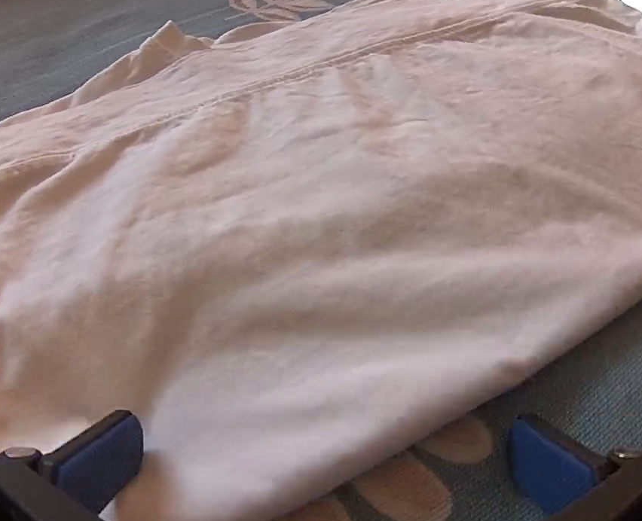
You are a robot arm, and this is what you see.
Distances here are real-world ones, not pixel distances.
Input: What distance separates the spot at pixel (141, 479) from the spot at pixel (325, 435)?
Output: 5.1 centimeters
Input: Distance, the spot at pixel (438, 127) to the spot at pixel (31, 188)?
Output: 18.3 centimeters
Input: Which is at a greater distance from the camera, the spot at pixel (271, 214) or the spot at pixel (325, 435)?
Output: the spot at pixel (271, 214)
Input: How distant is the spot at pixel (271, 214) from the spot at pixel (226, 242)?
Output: 2.1 centimeters
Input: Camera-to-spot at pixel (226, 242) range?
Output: 19.4 centimeters
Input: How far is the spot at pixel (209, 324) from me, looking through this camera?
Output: 17.3 centimeters
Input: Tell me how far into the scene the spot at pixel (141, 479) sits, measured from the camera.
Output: 13.6 centimeters
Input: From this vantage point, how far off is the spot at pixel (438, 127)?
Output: 24.5 centimeters
